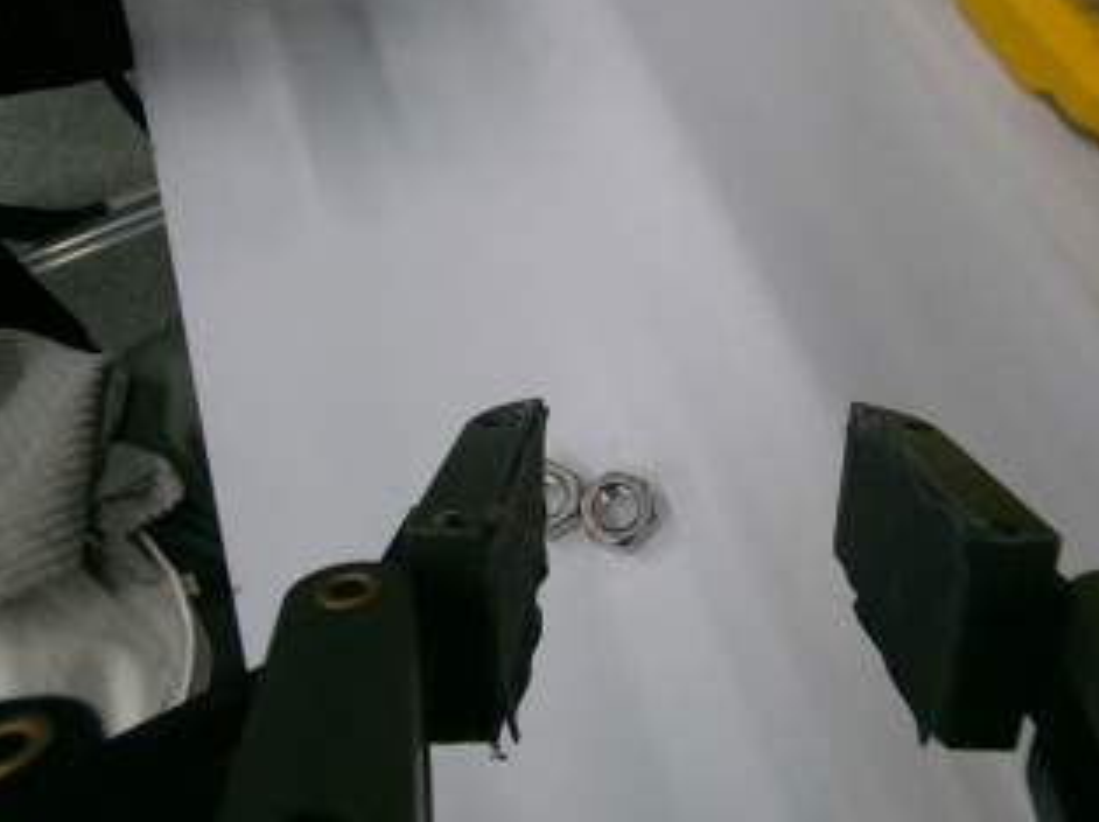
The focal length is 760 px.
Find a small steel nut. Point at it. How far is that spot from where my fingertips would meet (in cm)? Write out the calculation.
Where the fingertips would meet: pixel (678, 446), depth ~ 11.2 cm
Small steel nut: pixel (621, 533), depth ~ 22.3 cm
Ahead = object depth - fingertip depth = 22.3 - 11.2 = 11.1 cm
Right of the fingertips ~ -0.8 cm
Down from the fingertips ~ 3.2 cm
Distance = sqrt(ahead**2 + right**2 + down**2) = sqrt(11.1**2 + (-0.8)**2 + 3.2**2) = 11.6 cm
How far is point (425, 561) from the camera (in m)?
0.072
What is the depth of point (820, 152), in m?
0.276
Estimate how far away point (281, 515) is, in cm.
25.1
